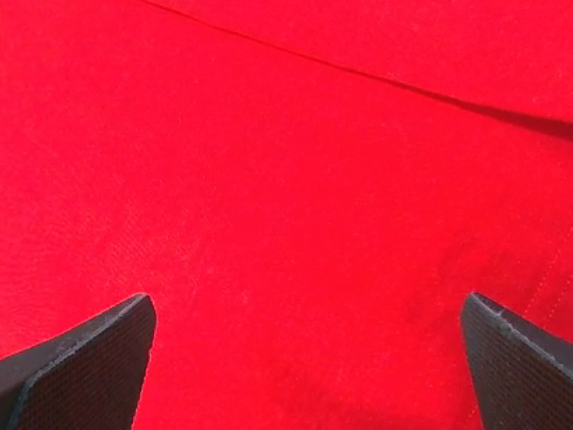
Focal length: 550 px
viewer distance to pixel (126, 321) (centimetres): 13
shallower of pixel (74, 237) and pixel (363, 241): pixel (363, 241)
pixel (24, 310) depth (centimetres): 25
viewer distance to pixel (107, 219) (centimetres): 23
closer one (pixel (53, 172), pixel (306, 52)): pixel (306, 52)
